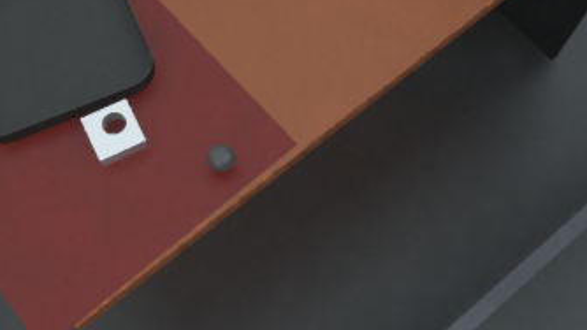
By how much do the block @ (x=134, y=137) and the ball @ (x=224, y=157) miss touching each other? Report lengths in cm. approx. 9.1 centimeters
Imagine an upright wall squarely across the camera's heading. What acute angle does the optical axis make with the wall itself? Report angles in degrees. approx. 22 degrees
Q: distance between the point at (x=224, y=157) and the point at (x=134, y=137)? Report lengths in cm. approx. 13.4 centimeters
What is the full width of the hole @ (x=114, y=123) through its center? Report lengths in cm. approx. 3.5 centimeters
